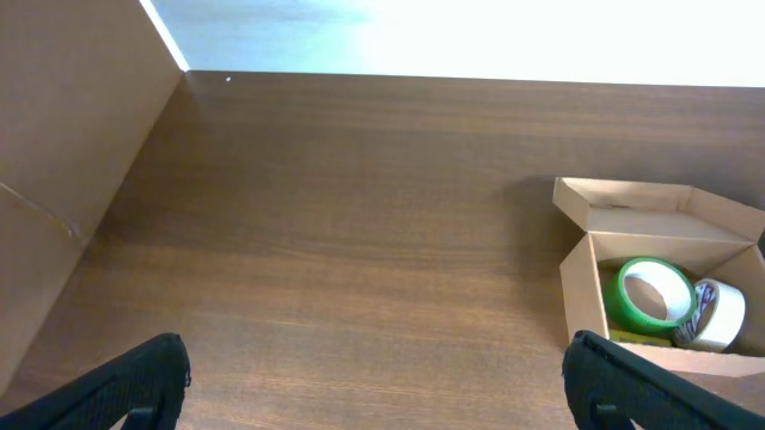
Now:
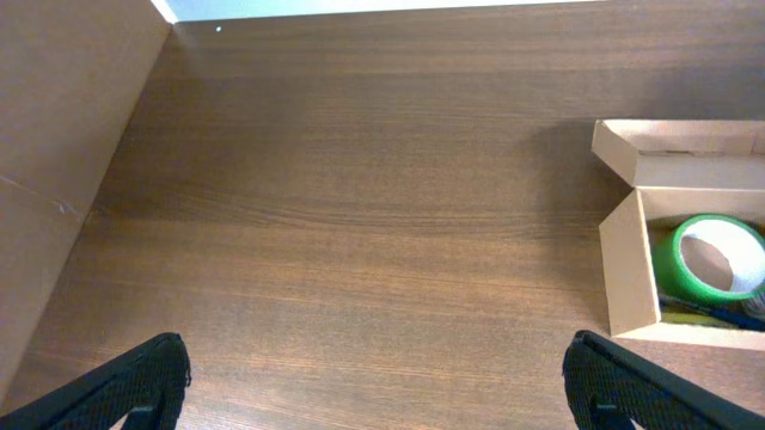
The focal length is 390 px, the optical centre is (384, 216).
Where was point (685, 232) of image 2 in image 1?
[627, 271]
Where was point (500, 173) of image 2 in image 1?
[476, 218]
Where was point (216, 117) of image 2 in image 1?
[223, 157]
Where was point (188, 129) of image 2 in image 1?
[195, 166]
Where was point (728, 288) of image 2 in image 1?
[663, 318]
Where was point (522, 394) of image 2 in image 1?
[497, 411]
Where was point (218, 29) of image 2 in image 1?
[227, 79]
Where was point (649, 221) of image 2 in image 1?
[599, 261]
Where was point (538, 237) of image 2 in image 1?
[509, 273]
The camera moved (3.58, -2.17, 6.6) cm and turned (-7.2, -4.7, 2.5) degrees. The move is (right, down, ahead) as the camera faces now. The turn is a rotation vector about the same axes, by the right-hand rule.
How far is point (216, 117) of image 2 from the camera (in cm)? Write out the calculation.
In image 1: (223, 157)
Lens distortion: small
Corrected for the turn = (223, 157) rotated by (7.2, 4.7, -2.5) degrees = (252, 115)
Parallax in x = 252 - 216 = 36 px
Pixels from centre = 252 - 384 = -132 px
Depth = (focal length * move right - pixels from centre * move ahead) / parallax = (390 * 3.58 - (-132) * 6.6) / 36 = (1396.2 - (-871.2)) / 36 = 2267.4 / 36 = 63.0 cm
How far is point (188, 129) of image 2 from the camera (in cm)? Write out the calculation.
In image 1: (195, 166)
Lens distortion: small
Corrected for the turn = (195, 166) rotated by (7.2, 4.7, -2.5) degrees = (226, 125)
Parallax in x = 226 - 188 = 38 px
Pixels from centre = 226 - 384 = -158 px
Depth = (focal length * move right - pixels from centre * move ahead) / parallax = (390 * 3.58 - (-158) * 6.6) / 38 = (1396.2 - (-1042.8)) / 38 = 2439 / 38 = 64.2 cm
